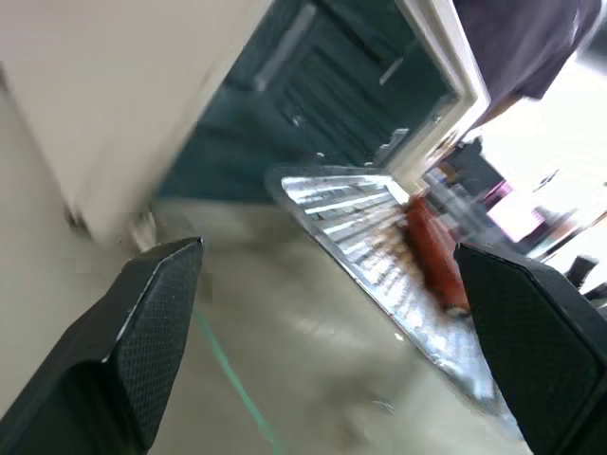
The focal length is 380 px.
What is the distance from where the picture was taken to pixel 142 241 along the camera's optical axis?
0.192 meters

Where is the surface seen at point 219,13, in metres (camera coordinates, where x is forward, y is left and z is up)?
(0.131, 0.030, 0.076)

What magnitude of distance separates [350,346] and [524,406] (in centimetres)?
20.7

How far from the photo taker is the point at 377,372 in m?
0.275

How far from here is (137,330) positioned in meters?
0.065

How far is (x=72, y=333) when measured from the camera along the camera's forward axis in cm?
6.3

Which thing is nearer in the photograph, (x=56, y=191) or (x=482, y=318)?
(x=482, y=318)

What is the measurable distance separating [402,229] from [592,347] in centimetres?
28.9

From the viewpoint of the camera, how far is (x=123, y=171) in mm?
164

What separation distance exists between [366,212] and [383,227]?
0.023 m

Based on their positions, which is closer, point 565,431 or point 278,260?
point 565,431

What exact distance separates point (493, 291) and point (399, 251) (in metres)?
0.207

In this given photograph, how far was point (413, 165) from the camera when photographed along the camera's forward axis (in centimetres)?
43.0

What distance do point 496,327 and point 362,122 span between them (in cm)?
37.2

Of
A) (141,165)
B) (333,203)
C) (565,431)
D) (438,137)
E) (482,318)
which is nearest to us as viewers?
(565,431)

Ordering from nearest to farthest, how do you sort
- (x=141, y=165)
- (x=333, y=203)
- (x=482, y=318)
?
1. (x=482, y=318)
2. (x=141, y=165)
3. (x=333, y=203)

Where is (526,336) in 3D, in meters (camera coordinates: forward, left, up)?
(0.072, -0.044, -0.021)

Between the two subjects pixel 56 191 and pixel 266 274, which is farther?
pixel 266 274

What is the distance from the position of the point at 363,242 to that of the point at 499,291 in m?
0.159

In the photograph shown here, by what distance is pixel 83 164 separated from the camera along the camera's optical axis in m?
0.177

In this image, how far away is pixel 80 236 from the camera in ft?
0.585

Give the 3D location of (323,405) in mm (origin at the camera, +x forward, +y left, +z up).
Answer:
(219, -12, -104)

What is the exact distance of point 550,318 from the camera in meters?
0.067
